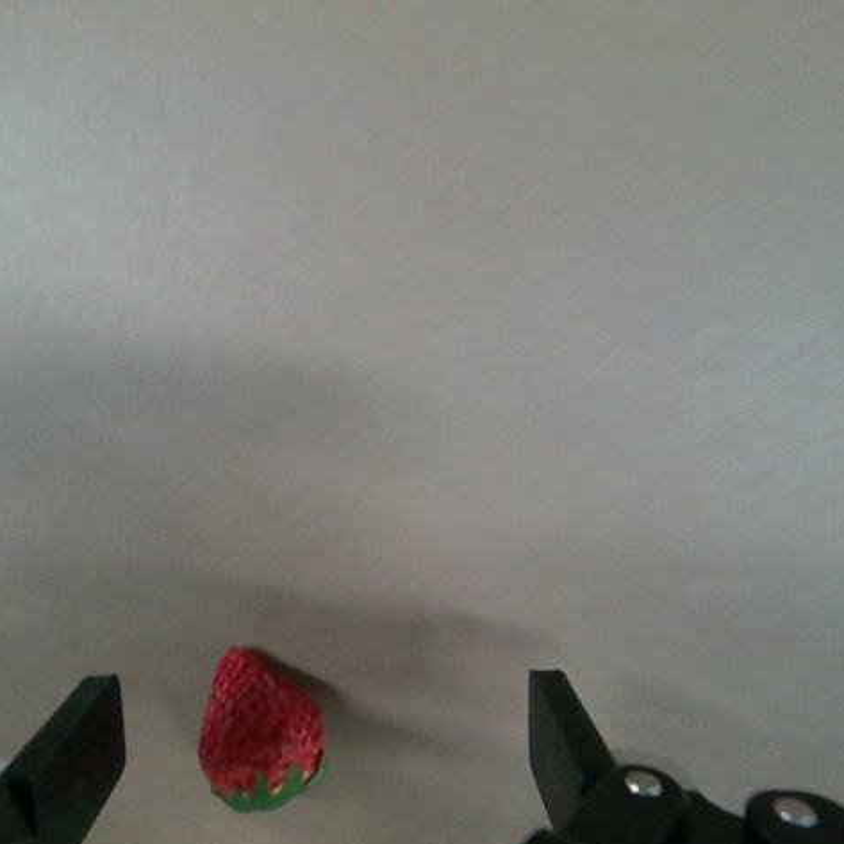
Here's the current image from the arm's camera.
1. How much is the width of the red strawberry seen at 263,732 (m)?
About 0.031 m.
